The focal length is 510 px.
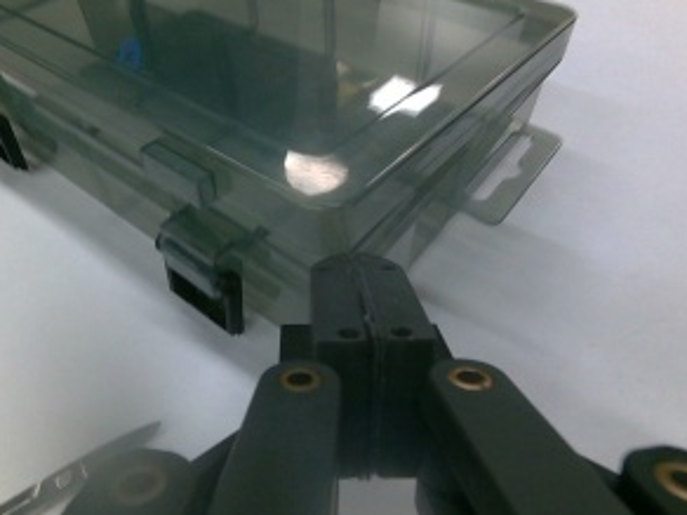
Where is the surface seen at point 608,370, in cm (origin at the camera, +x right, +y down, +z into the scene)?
(7.1, 3.0, 14.2)

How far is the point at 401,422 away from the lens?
0.078m

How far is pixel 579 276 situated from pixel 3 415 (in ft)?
0.563

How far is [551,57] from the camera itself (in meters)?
0.169

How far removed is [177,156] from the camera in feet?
0.320

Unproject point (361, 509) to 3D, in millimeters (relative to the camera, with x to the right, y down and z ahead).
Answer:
(4, 58, 117)

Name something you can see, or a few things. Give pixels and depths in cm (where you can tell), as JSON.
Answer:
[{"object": "box", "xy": [257, 90]}, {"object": "scissors", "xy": [50, 490], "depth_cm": 11.9}]

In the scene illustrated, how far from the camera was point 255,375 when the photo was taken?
5.49 inches

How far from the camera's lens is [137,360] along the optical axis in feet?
0.466

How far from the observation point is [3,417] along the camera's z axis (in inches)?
5.16

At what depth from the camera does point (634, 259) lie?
166 mm

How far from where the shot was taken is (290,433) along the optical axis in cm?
5.8

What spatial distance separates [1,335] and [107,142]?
70mm

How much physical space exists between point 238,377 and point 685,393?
11.8 cm

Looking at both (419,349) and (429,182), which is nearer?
(419,349)

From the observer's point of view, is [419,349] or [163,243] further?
[163,243]

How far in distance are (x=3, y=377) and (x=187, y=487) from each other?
118mm

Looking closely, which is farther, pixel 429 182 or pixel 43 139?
pixel 43 139
